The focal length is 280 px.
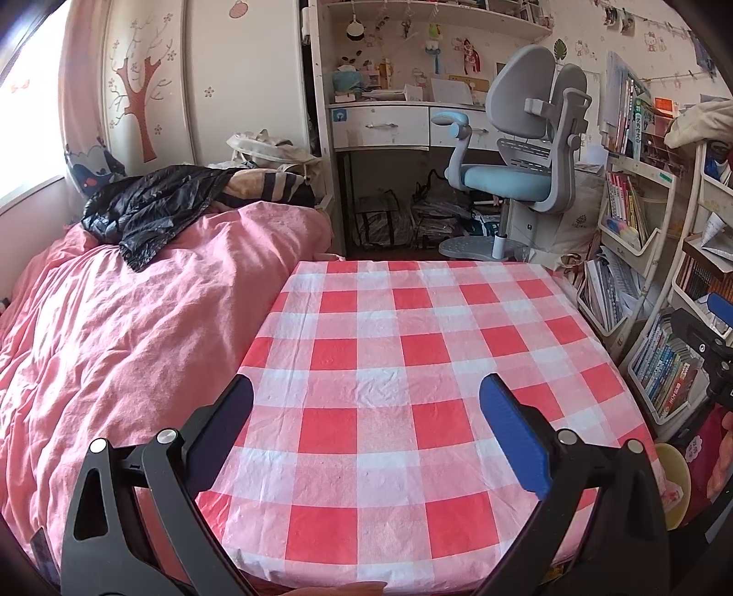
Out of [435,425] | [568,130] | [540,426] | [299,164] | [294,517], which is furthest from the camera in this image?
[299,164]

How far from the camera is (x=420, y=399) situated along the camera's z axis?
281 millimetres

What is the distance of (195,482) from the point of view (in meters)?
0.059

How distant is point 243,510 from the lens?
0.176 m

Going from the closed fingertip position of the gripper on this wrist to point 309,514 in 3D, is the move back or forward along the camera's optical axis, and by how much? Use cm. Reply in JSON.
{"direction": "forward", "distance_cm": 4.9}

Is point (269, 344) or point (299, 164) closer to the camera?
point (269, 344)

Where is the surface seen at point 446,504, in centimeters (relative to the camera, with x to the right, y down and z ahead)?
(6.8, 17.2, 18.2)

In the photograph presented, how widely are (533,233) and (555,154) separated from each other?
542 millimetres

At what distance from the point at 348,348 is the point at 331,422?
108 millimetres

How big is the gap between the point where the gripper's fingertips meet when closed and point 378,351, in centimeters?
21.6

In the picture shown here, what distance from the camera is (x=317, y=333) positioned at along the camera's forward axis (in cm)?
37.2

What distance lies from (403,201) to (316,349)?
1.409m

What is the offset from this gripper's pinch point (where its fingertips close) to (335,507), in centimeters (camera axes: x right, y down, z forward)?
(-2.4, 13.9, 5.6)

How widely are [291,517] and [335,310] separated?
290 millimetres

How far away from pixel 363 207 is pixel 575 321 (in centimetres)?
132.2

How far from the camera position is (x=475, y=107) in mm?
930

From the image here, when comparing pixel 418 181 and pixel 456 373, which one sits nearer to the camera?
pixel 456 373

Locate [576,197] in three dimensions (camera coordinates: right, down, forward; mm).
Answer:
(732, -346, 727)

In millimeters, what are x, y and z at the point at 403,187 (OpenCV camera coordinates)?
(238, -674, 1618)

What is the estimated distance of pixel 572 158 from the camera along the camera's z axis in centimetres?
55.9

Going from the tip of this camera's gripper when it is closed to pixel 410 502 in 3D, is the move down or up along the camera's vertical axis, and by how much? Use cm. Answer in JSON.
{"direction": "down", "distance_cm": 13.5}

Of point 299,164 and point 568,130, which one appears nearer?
point 568,130

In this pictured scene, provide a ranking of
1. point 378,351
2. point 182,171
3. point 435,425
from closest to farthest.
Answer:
point 435,425
point 378,351
point 182,171

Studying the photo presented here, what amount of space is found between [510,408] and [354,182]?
1.724 m

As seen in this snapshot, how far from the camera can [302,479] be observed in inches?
8.20

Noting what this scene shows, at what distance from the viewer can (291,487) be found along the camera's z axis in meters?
0.201

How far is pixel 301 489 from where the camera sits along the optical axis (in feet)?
0.656
